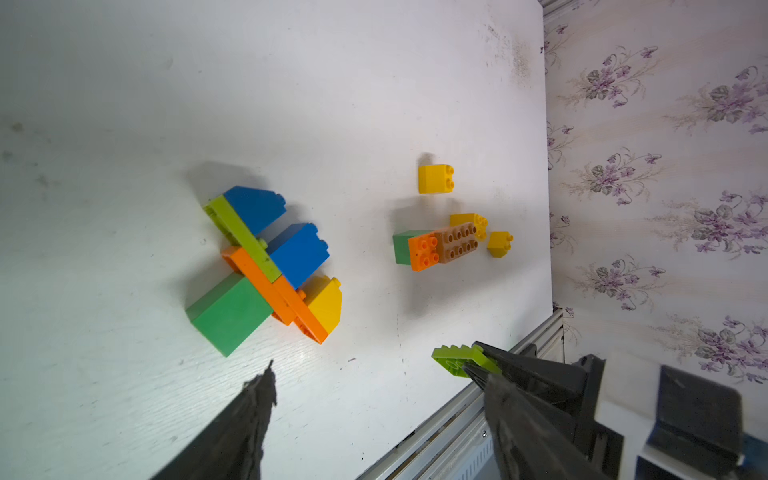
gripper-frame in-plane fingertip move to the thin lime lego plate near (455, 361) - right: 7.2 cm and down: 12.6 cm
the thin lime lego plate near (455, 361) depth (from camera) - 25.5 cm
